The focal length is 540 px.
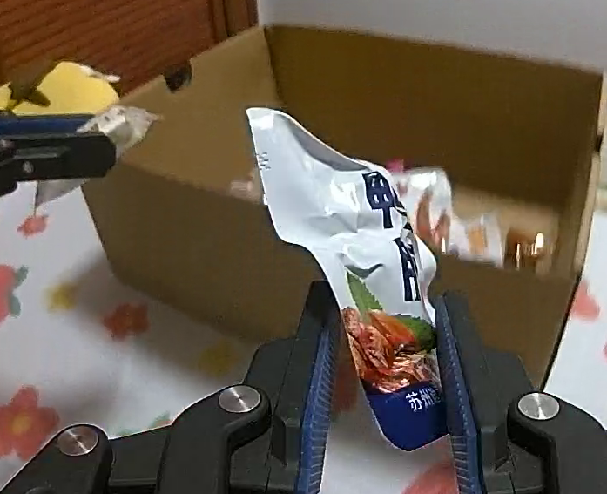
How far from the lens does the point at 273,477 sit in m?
0.071

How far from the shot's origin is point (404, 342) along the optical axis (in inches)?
4.15

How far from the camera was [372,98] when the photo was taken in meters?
0.446

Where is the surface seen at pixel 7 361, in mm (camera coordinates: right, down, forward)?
(-210, 87, 333)

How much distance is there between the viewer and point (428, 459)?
262mm

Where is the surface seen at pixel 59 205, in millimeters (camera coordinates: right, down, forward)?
(-236, -32, 479)

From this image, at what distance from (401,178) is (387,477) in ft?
0.697

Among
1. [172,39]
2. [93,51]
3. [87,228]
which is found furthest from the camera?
[172,39]

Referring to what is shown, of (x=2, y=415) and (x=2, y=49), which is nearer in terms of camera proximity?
(x=2, y=415)

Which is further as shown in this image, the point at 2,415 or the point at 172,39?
the point at 172,39

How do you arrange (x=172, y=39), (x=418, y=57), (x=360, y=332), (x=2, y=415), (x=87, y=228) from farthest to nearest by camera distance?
(x=172, y=39), (x=87, y=228), (x=418, y=57), (x=2, y=415), (x=360, y=332)

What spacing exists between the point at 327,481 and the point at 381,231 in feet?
0.620

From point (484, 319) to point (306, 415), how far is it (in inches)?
6.21

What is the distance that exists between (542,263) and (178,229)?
0.771 ft

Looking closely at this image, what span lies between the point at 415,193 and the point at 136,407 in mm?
235

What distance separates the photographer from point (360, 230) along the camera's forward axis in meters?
0.119

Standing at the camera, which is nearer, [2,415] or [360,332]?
[360,332]

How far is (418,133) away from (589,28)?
5.804ft

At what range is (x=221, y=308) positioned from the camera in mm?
330

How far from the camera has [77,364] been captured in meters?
0.332

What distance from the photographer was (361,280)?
0.111 meters

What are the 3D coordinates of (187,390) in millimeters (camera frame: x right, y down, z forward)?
(-71, 88, 313)

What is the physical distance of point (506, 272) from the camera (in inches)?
7.74
